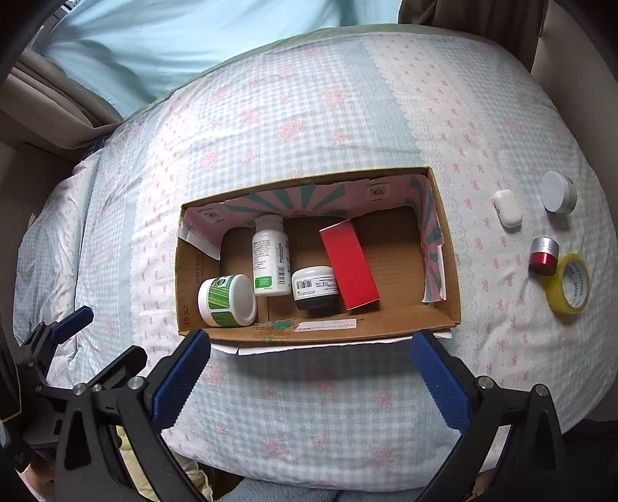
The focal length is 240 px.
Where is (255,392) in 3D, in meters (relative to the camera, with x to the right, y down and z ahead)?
(-0.081, 0.193, 0.314)

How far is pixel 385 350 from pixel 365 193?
19.8 cm

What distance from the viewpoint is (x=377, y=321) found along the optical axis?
24.0 centimetres

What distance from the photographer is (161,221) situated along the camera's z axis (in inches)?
16.29

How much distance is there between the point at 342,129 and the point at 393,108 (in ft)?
0.344

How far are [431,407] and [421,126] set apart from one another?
1.415 ft

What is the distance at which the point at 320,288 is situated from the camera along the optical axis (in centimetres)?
27.1

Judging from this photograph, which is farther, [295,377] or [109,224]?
[109,224]

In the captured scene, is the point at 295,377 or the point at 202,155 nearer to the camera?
the point at 295,377

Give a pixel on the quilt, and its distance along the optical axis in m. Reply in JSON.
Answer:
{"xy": [309, 116], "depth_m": 0.364}

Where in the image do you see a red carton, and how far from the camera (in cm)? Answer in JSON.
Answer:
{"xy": [348, 263], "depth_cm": 27.6}

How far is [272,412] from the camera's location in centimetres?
30.3

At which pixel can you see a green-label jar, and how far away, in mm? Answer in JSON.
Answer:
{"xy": [226, 295], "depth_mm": 273}

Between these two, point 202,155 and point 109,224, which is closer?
point 202,155

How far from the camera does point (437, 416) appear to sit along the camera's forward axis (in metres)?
0.245

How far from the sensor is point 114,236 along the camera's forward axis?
0.464 metres

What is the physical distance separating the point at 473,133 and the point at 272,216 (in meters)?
0.373

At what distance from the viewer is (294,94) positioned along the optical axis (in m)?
0.384

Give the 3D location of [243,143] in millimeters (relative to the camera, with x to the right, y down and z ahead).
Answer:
(-124, -225, 390)

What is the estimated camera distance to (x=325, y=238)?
11.33 inches
